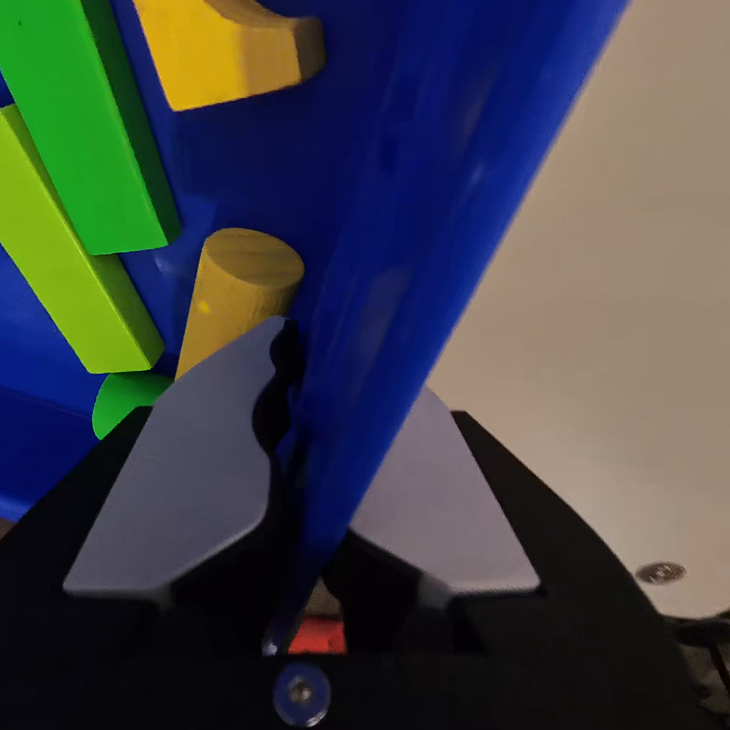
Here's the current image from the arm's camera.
How far from the camera would you say the spot at pixel (234, 392) is in centimeters?
=> 9.8
camera to the yellow cylinder at (239, 297) distance pls
Answer in centimeters.
=> 13.0
What is the distance between the yellow cylinder at (239, 297) and the spot at pixel (604, 297), measured point to point in centimeters?
=> 20.6
Compare the depth of the spot at pixel (604, 297) and the spot at pixel (219, 291); which is closer to the camera?
=> spot at pixel (219, 291)
Is the spot at pixel (608, 618) nearer the camera than the spot at pixel (488, 180), or is it the reverse?
=> spot at pixel (488, 180)
